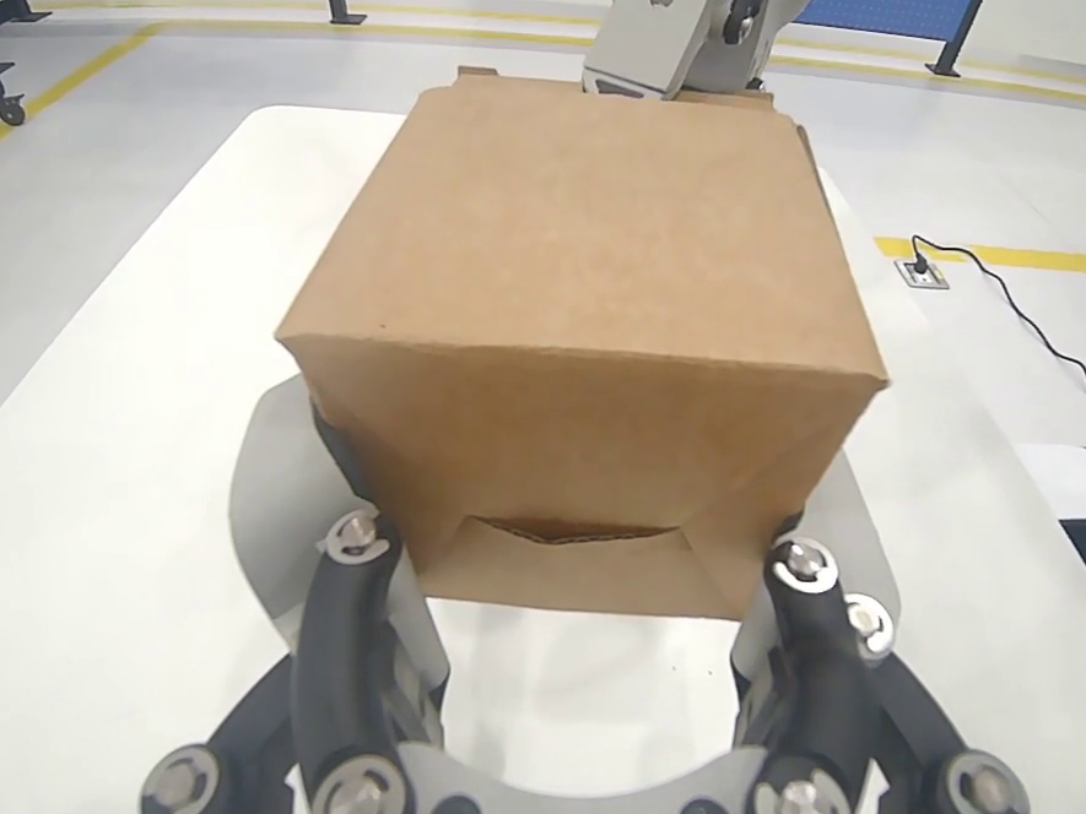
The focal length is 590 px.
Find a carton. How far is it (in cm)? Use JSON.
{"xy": [581, 248], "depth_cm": 8.9}
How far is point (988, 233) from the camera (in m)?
1.792
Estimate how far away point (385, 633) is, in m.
0.084
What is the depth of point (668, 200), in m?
0.098
